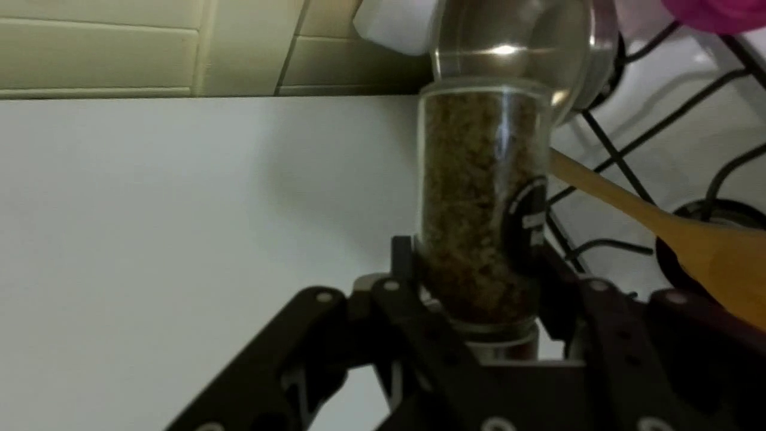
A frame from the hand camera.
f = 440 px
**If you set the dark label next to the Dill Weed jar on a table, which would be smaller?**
The dark label.

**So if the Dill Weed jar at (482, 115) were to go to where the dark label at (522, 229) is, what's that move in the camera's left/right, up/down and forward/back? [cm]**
Right by 1.4 cm; down by 3.6 cm; forward by 0.4 cm.

